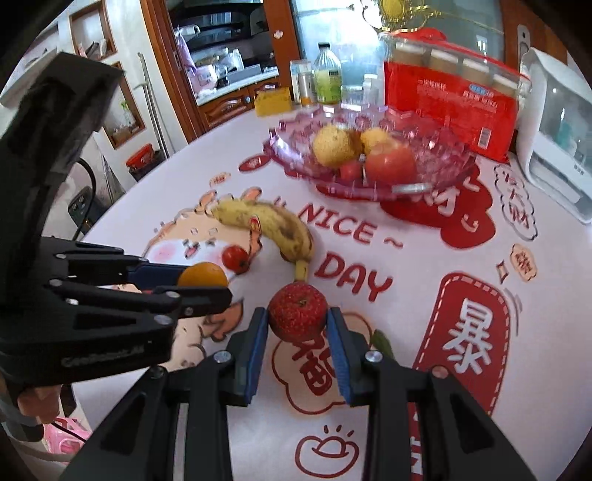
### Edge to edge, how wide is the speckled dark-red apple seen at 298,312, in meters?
Approximately 0.031 m.

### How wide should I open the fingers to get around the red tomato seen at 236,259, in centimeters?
About 3.1 cm.

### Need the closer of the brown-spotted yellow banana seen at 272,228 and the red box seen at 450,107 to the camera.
The brown-spotted yellow banana, it seems.

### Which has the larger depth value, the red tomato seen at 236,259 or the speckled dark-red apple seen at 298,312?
The red tomato sits farther back.

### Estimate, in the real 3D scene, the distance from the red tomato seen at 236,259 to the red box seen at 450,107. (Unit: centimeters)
About 43.5 cm.

